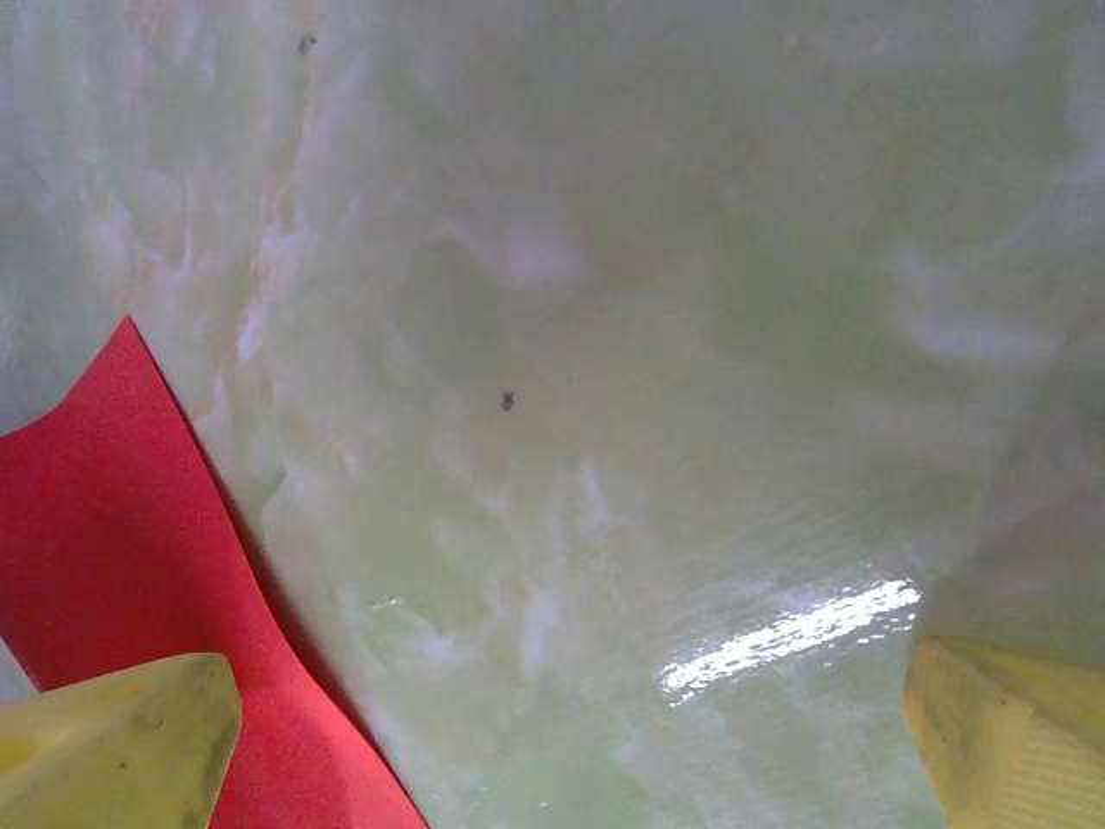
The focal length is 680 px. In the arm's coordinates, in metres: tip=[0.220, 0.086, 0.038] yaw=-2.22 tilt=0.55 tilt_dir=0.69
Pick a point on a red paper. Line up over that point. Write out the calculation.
Red paper: pixel (125, 569)
Spot straight below the gripper: (650, 583)
Offset right in the image ≈ -0.176 m
Offset up in the image ≈ -0.043 m, ignoring height (the point only appears above the landing spot because of the viewpoint)
Image right, in the arm's axes = (cos(yaw), sin(yaw)) = (cos(-2.22), sin(-2.22)) = (-0.605, -0.797)
Image up, in the arm's axes = (-sin(yaw), cos(yaw)) = (0.797, -0.605)
Move = offset right × image right + offset up × image up = -0.176 × (-0.605, -0.797) + (-0.043) × (0.797, -0.605) = (0.072, 0.166) m
New position = tip + move = (0.220, 0.086) + (0.072, 0.166) = (0.292, 0.252) m
Distance to move = √(0.072² + 0.166²) = 0.181 m
Already lined up (within 0.02 m)? 0.181 ≥ 0.02, so no
